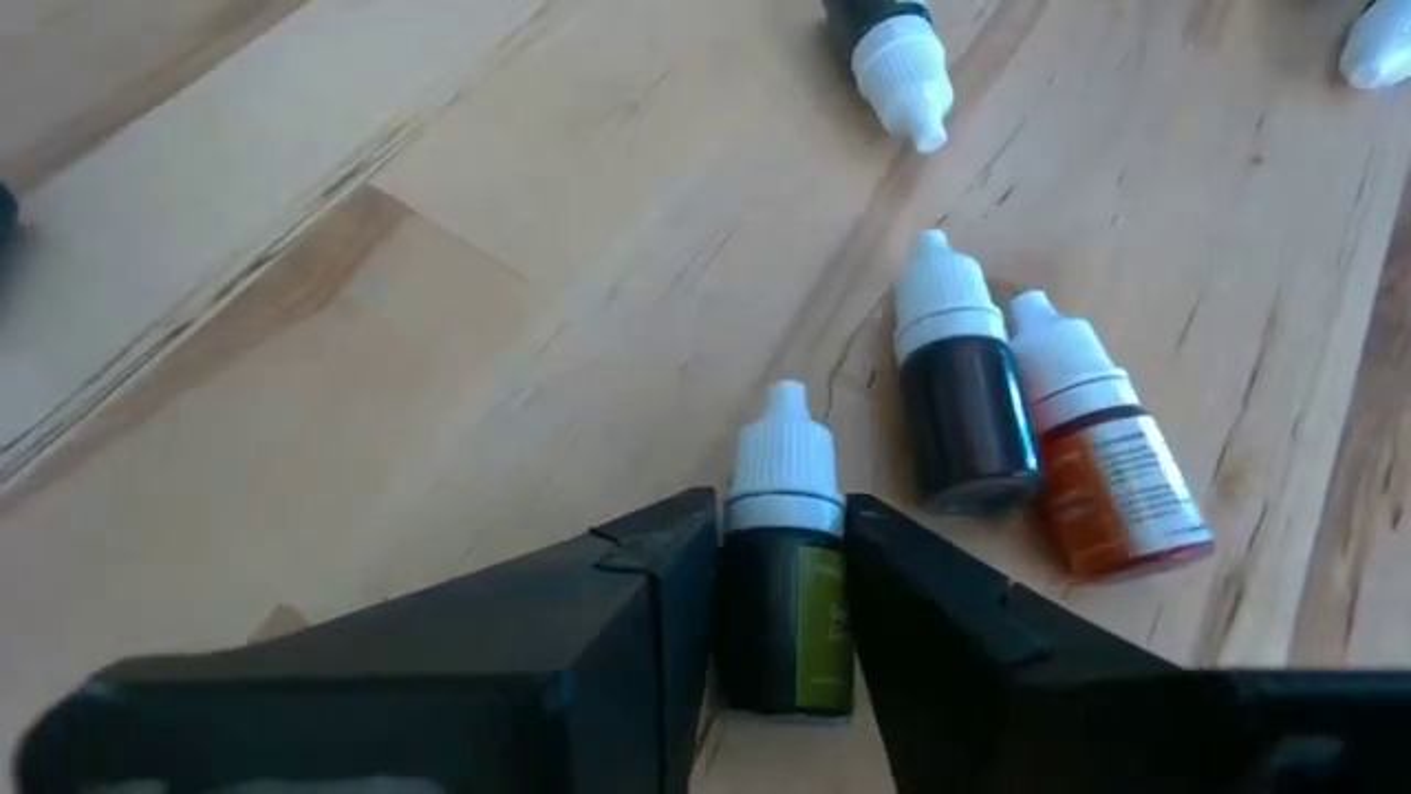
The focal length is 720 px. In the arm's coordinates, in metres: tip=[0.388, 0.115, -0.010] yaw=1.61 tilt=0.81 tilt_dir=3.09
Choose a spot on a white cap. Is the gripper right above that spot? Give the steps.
White cap: pixel (783, 451)
Going straight down, the gripper lands at: (787, 520)
Gap right in the picture ≈ -0.004 m
Gap up in the picture ≈ 0.004 m
Picture right, in the arm's axes = (cos(yaw), sin(yaw)) = (cos(1.61), sin(1.61)) = (-0.039, 0.999)
Picture up, in the arm's axes = (-sin(yaw), cos(yaw)) = (-0.999, -0.039)
Move = gap right · picture right + gap up · picture up = -0.004 · (-0.039, 0.999) + 0.004 · (-0.999, -0.039) = (-0.004, -0.004) m
Target = tip + move = (0.388, 0.115) + (-0.004, -0.004) = (0.384, 0.111) m
Length of the move = √((-0.004)² + (-0.004)²) = 0.006 m
Lined up (within 0.02 m)? 0.006 < 0.02, so yes
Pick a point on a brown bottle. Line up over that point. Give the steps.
Brown bottle: pixel (968, 398)
Going straight down, the gripper lands at: (787, 520)
Gap right in the picture ≈ 0.024 m
Gap up in the picture ≈ 0.013 m
Picture right, in the arm's axes = (cos(yaw), sin(yaw)) = (cos(1.61), sin(1.61)) = (-0.039, 0.999)
Picture up, in the arm's axes = (-sin(yaw), cos(yaw)) = (-0.999, -0.039)
Move = gap right · picture right + gap up · picture up = 0.024 · (-0.039, 0.999) + 0.013 · (-0.999, -0.039) = (-0.014, 0.023) m
Target = tip + move = (0.388, 0.115) + (-0.014, 0.023) = (0.374, 0.138) m
Length of the move = √((-0.014)² + 0.023²) = 0.027 m
Lined up before the move (within 0.02 m)? 0.027 ≥ 0.02, so no
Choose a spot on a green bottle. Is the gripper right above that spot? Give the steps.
Green bottle: pixel (788, 618)
Going straight down, the gripper lands at: (787, 520)
Gap right in the picture ≈ -0.004 m
Gap up in the picture ≈ -0.018 m
Picture right, in the arm's axes = (cos(yaw), sin(yaw)) = (cos(1.61), sin(1.61)) = (-0.039, 0.999)
Picture up, in the arm's axes = (-sin(yaw), cos(yaw)) = (-0.999, -0.039)
Move = gap right · picture right + gap up · picture up = -0.004 · (-0.039, 0.999) + (-0.018) · (-0.999, -0.039) = (0.018, -0.003) m
Target = tip + move = (0.388, 0.115) + (0.018, -0.003) = (0.406, 0.112) m
Length of the move = √(0.018² + (-0.003)²) = 0.018 m
Lined up (within 0.02 m)? 0.018 < 0.02, so yes
